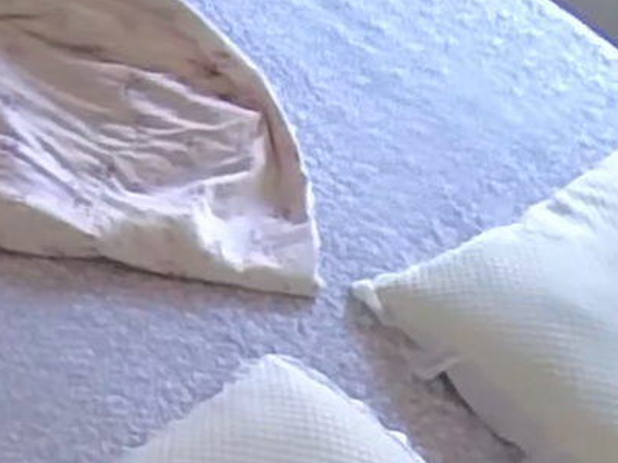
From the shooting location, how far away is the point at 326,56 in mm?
1661

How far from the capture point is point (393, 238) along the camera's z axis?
4.836 feet

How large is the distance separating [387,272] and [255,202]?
190mm

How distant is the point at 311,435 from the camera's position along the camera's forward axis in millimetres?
1125

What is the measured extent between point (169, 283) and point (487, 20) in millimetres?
784

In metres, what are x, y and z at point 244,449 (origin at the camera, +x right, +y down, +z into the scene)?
(-0.065, 0.221, 1.094)

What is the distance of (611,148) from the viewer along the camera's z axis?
1.678m

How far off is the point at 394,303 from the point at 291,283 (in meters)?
0.127

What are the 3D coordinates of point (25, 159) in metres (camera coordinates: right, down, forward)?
(-0.357, -0.092, 1.334)

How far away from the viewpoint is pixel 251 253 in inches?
53.47

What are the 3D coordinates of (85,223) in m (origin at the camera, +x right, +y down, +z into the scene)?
(-0.273, -0.011, 1.305)

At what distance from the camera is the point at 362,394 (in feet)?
4.252

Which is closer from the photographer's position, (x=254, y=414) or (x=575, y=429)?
(x=254, y=414)

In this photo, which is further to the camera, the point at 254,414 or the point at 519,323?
the point at 519,323

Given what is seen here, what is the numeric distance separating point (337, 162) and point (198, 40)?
0.848 feet

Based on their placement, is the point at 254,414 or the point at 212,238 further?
the point at 212,238

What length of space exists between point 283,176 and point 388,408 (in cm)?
33.2

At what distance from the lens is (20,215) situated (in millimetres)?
1303

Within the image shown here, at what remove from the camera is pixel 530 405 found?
128.2cm

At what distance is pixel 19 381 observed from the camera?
3.884 ft

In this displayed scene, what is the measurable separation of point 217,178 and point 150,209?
0.329ft
